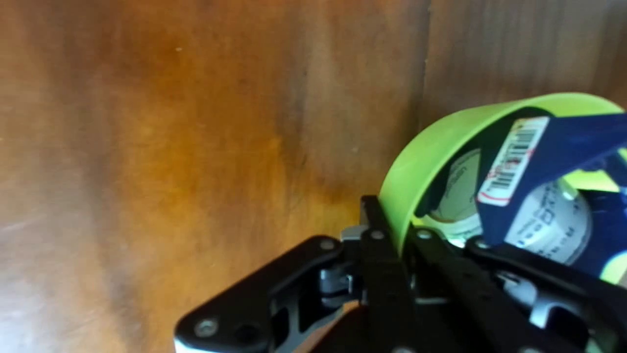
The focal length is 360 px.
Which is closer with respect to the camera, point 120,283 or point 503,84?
point 120,283

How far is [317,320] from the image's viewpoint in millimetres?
118

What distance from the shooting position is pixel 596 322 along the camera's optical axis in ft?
0.304

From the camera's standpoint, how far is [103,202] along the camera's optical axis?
14.9 centimetres

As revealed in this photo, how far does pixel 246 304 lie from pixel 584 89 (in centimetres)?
23.6

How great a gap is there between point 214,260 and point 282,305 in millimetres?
86

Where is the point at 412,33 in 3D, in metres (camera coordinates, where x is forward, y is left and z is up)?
(0.170, -0.046, 0.069)

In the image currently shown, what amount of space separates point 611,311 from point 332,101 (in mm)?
123

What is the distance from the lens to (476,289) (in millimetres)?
92

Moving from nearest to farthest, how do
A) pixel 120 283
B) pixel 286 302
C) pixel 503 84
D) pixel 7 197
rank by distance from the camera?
pixel 286 302
pixel 7 197
pixel 120 283
pixel 503 84

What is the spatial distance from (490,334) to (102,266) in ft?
0.505

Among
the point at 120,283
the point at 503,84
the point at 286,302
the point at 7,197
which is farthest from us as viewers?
the point at 503,84

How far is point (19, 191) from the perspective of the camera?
0.138 m

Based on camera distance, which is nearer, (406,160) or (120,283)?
(406,160)

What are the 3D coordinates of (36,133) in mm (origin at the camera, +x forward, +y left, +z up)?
(133, 104, 17)

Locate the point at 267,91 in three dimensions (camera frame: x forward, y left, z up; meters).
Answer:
(0.156, 0.021, 0.038)

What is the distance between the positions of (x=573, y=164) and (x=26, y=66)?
18.2 centimetres

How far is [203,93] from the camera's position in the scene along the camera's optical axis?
0.148 meters

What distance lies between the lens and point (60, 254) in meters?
0.150

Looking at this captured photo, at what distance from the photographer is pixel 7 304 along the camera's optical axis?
15.0 cm

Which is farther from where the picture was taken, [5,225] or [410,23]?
[410,23]

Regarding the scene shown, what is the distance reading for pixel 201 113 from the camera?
150mm
